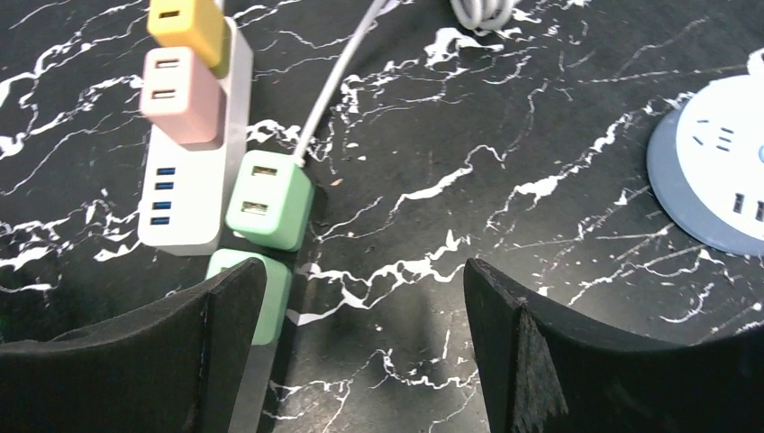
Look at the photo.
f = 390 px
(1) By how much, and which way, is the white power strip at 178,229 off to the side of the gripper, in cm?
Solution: left: 11.0 centimeters
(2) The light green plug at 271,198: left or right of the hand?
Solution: left
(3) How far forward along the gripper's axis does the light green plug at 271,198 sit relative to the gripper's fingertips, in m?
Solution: 0.042 meters
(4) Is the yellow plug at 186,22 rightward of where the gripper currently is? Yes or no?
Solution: no
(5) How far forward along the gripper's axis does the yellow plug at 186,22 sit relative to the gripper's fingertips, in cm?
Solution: 13.7 centimeters
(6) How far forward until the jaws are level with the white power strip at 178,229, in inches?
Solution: 2.4 inches
